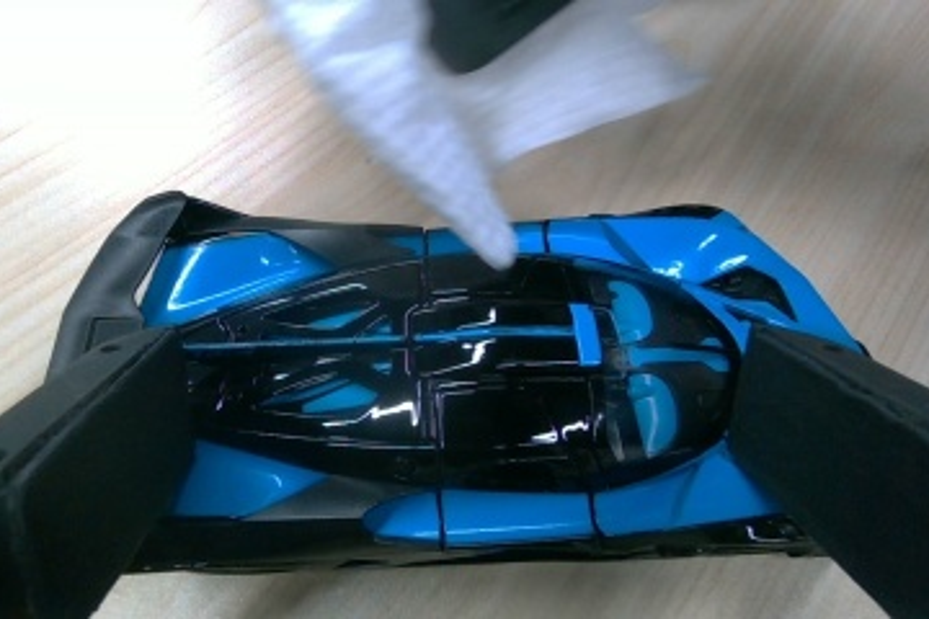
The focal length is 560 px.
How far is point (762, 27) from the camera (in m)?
0.188
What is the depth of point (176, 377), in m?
0.081
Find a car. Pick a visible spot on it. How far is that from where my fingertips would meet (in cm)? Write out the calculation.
Where the fingertips would meet: pixel (453, 347), depth ≈ 11.4 cm
Car: pixel (460, 413), depth ≈ 8.3 cm
Forward = object depth - fingertip depth = 8.3 - 11.4 = -3.1 cm
Right of the fingertips ≈ -0.1 cm
Down from the fingertips ≈ 0.8 cm
Straight-line distance = √(forward² + right² + down²) = √((-3.1)² + (-0.1)² + 0.8²) = 3.2 cm
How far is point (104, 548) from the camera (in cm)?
6.5
